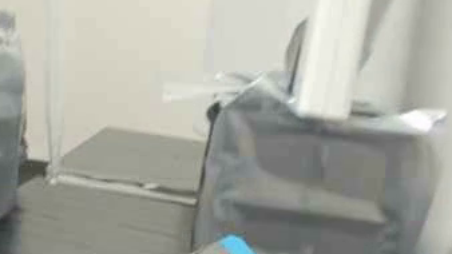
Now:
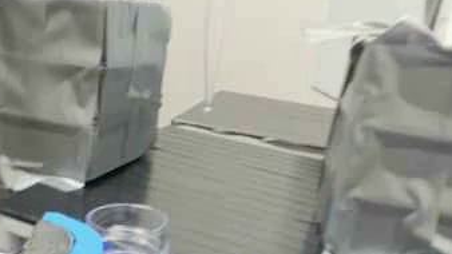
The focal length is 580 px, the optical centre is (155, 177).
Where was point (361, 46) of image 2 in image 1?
[217, 108]
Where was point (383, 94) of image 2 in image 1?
[240, 163]
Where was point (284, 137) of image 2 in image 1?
[166, 182]
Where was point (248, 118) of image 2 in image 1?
[130, 161]
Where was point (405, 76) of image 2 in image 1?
[262, 145]
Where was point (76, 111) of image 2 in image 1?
out of view
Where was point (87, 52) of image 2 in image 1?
out of view
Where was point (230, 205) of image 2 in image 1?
out of view
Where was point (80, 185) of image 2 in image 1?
out of view
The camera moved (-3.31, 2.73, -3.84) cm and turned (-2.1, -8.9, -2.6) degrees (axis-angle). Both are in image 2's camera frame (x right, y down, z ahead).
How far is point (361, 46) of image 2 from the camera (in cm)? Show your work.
Match in image 1: (217, 108)
Lens distortion: small
With the camera's turn undone = (217, 108) rotated by (2.1, 8.9, 2.6) degrees = (315, 89)
Disparity in x = 315 - 361 = -46 px
Pixels from centre = 315 - 155 = 160 px
Depth = (focal length · move right - pixels from centre · move ahead) / disparity = (580 · (-3.31) - 160 · (-3.84)) / (-46) = (-1919.8 - (-614.4)) / (-46) = -1305.4 / (-46) = 28.4 cm
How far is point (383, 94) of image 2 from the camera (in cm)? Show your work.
Match in image 1: (240, 163)
Lens distortion: small
With the camera's turn undone = (240, 163) rotated by (2.1, 8.9, 2.6) degrees = (336, 147)
Disparity in y = 147 - 94 = 53 px
Pixels from centre = 147 - 177 = -30 px
Depth = (focal length · move down - pixels from centre · move ahead) / disparity = (580 · 2.73 - (-30) · (-3.84)) / 53 = (1583.4 - 115.2) / 53 = 1468.2 / 53 = 27.7 cm
